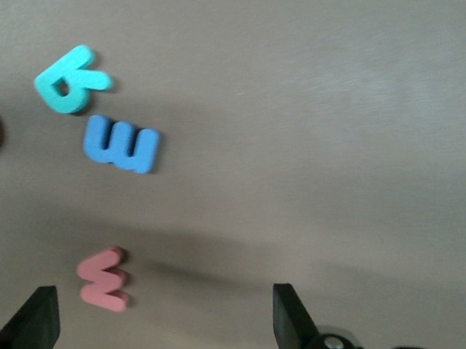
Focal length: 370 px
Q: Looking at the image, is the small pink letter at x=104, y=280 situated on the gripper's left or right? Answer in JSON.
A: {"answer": "left"}
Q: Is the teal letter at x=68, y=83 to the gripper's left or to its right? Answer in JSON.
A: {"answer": "left"}
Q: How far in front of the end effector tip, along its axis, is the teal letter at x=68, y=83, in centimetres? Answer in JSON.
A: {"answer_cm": 3.6}
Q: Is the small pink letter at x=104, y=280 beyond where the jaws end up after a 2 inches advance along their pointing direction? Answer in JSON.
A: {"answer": false}
